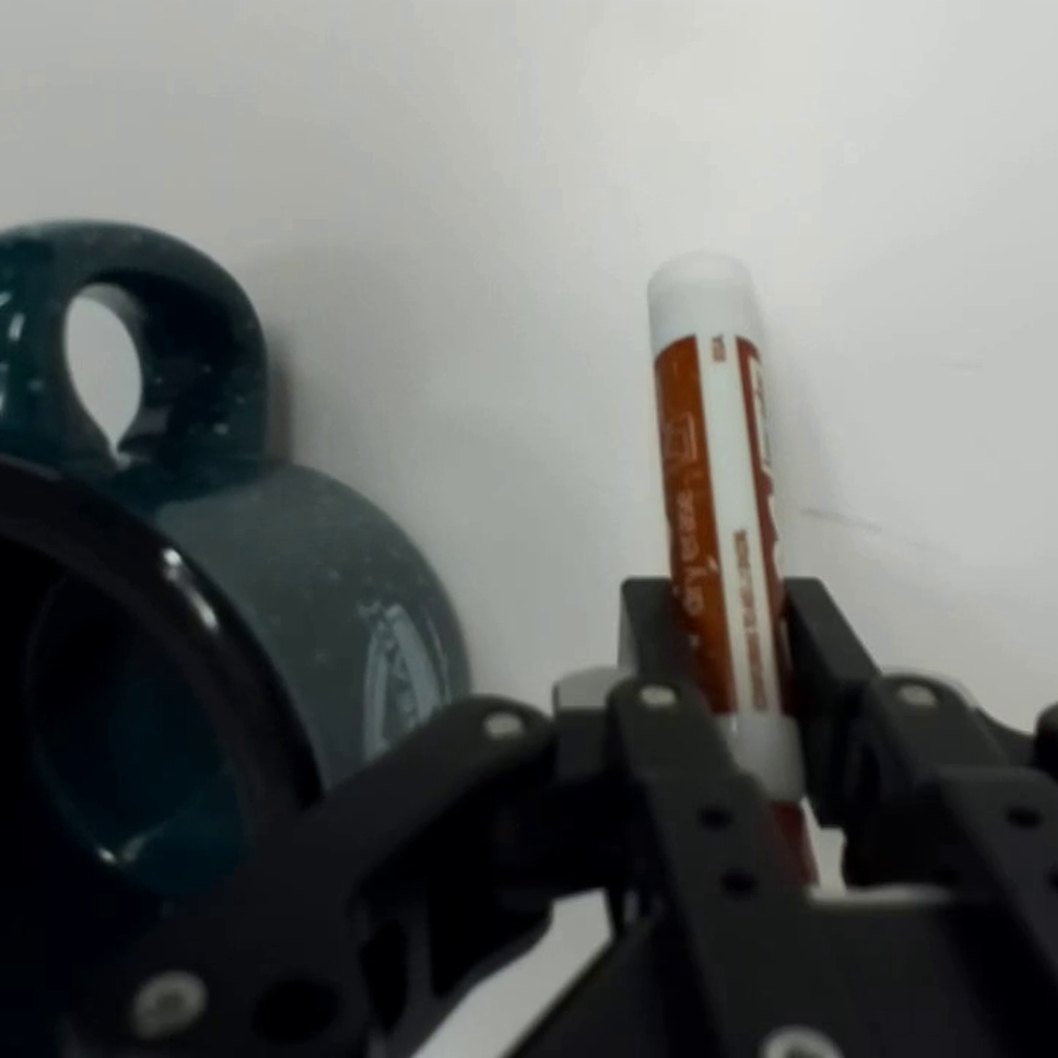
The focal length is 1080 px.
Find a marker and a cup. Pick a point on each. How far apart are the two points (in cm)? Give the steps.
Marker: pixel (716, 470), depth ≈ 16.6 cm
Cup: pixel (310, 573), depth ≈ 14.9 cm
Gap across the image ≈ 6.1 cm
Depth gap = 16.6 − 14.9 = 1.7 cm
Straight-line distance = √(gap across the image² + depth gap²) = √(6.1² + 1.7²) = 6.3 cm
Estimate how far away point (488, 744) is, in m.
0.116
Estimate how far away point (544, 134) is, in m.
0.197
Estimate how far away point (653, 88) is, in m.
0.192
